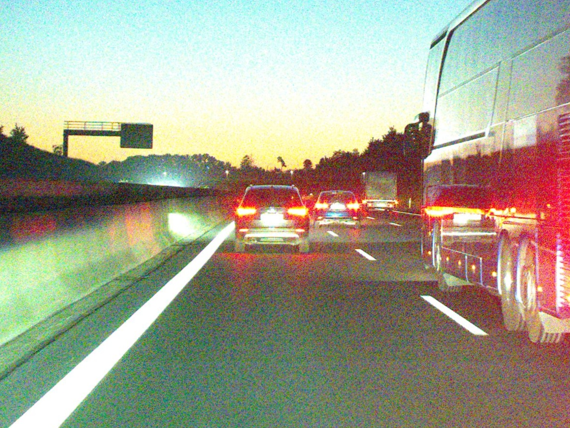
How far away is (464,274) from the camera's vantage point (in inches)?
898

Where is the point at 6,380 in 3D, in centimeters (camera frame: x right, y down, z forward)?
(-218, 130, 1292)

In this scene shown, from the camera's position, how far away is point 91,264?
23.5 metres

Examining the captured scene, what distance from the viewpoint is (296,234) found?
3641 cm

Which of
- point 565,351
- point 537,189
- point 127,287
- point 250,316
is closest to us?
point 565,351

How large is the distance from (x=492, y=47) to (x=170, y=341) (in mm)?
6211

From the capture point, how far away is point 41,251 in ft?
62.2

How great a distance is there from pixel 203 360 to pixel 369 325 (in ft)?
11.6

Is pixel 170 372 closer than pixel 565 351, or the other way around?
pixel 170 372

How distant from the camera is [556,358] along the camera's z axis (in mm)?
14567

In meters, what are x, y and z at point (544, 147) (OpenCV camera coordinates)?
(2.54, -0.64, 16.04)

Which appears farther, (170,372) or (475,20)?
(475,20)

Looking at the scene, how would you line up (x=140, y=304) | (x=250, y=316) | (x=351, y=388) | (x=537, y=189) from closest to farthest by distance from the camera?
(x=351, y=388) → (x=537, y=189) → (x=250, y=316) → (x=140, y=304)

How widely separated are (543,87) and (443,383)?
4.70m

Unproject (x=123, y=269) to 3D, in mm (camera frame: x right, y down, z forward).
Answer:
(-2608, 882, 26457)

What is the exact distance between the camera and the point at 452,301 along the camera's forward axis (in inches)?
846

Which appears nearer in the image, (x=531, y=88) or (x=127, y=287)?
(x=531, y=88)

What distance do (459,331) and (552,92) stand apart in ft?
9.89

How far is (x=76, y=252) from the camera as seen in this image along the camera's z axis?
2200 centimetres

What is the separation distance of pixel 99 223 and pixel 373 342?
9.80 metres

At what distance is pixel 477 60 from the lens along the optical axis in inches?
840

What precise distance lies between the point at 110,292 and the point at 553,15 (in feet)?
31.1

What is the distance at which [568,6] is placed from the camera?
48.6ft
